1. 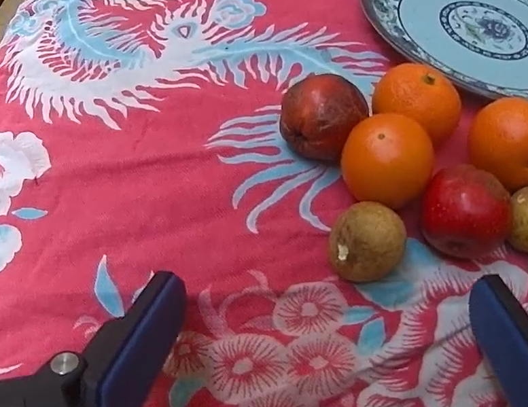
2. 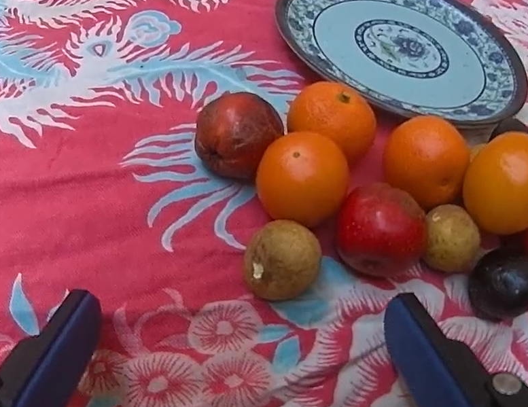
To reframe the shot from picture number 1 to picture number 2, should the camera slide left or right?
right
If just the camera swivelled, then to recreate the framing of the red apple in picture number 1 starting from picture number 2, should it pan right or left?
left
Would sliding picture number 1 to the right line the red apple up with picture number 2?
no
